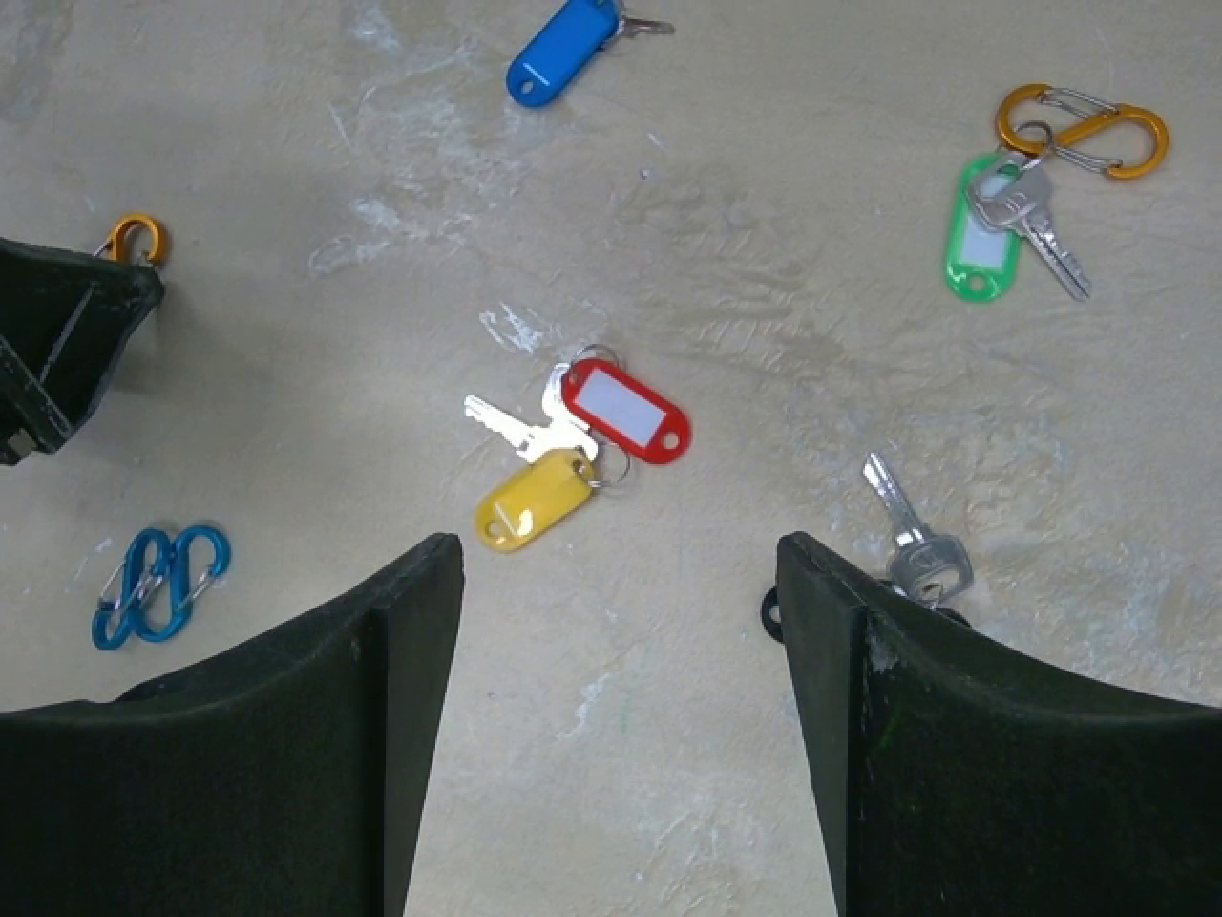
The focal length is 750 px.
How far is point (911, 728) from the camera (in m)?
0.08
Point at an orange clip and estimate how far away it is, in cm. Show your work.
Location: (1100, 115)
Opposite edges: (1074, 162), (1091, 95)
Span in the image = √((1091 − 1074)² + (162 − 95)²) = 69 px
Real span ≈ 2.2 cm
Depth = focal length × real span ÷ span in the image = 750 × 2.2 ÷ 69 = 23.9 cm
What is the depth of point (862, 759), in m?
0.10
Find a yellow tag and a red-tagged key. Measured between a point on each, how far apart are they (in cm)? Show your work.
Yellow tag: at (548, 488), depth ≈ 26.2 cm
Red-tagged key: at (600, 392), depth ≈ 26.1 cm
Offset across the image ≈ 3.8 cm
Depth offset = 26.2 − 26.1 = 0.1 cm
Distance = √(offset across the image² + depth offset²) = √(3.8² + 0.1²) = 3.8 cm
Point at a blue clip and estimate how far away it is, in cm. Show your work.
Location: (146, 577)
Opposite edges: (109, 649), (202, 525)
Span in the image = √((202 − 109)² + (649 − 525)²) = 155 px
Real span ≈ 6.1 cm
Depth = focal length × real span ÷ span in the image = 750 × 6.1 ÷ 155 = 29.5 cm
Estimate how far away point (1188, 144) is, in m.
0.23
